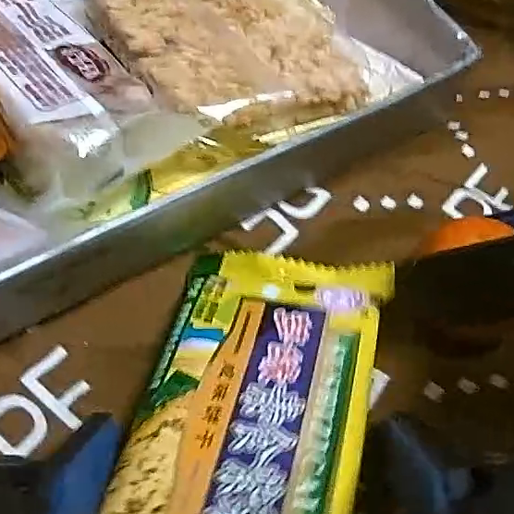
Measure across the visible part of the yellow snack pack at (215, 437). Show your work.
True span ≈ 4.9 cm
Edge pixels: (133, 423), (360, 463)
Span in the image = √((360 − 133)² + (463 − 423)²) = 230 px
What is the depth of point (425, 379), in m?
0.17
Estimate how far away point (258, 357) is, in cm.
15.6
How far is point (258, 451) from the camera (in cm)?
13.7
